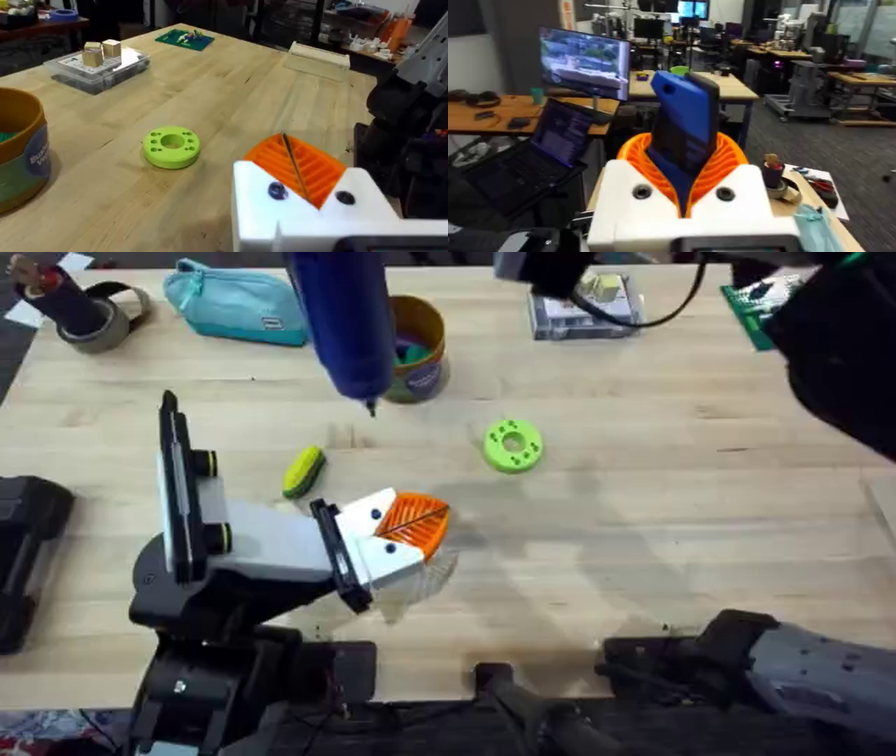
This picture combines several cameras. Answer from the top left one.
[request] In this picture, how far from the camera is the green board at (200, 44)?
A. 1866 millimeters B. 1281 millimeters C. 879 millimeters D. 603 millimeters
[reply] C
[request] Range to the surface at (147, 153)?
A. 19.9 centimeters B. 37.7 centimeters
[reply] B
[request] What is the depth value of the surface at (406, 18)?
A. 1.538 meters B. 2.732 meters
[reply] A
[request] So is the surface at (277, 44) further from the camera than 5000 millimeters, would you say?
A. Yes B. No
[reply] B
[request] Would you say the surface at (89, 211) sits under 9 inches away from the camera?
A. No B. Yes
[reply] A
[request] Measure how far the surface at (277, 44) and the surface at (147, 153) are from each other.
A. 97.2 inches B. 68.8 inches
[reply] B
